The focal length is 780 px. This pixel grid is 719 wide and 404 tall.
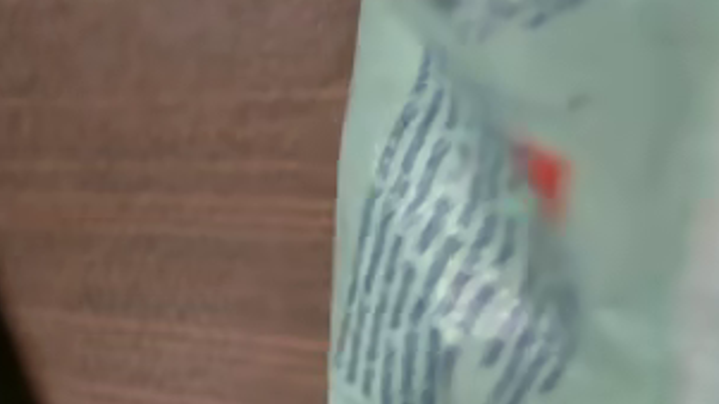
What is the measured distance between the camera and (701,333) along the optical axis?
0.078 m

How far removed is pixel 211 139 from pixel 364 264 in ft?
0.086

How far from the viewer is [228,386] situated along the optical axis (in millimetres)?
113

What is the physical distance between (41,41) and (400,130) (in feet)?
0.172

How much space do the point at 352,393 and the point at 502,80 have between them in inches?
1.66

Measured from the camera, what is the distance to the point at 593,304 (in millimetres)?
80

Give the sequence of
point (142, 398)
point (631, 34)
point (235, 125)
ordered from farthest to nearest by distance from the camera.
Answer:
point (142, 398), point (235, 125), point (631, 34)

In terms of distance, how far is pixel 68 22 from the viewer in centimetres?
10.2

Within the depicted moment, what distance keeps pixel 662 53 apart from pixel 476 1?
1.9 centimetres

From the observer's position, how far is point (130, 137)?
0.342 feet

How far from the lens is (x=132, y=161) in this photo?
0.346ft

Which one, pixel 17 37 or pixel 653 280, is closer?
pixel 653 280

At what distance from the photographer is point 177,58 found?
0.097 metres

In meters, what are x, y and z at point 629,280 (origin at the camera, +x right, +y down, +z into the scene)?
(0.028, 0.008, 0.079)

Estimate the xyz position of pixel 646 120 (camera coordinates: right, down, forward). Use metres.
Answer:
(0.028, -0.008, 0.076)

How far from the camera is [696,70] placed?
2.88 inches

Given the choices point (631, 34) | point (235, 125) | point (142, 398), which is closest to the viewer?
point (631, 34)

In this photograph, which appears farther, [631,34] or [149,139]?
[149,139]

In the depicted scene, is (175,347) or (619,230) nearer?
(619,230)

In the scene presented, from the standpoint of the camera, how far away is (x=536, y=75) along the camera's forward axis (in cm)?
7.7

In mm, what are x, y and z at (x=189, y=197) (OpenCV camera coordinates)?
(-23, -1, 104)

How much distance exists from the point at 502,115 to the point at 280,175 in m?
0.031

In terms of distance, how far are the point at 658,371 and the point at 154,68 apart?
69 mm
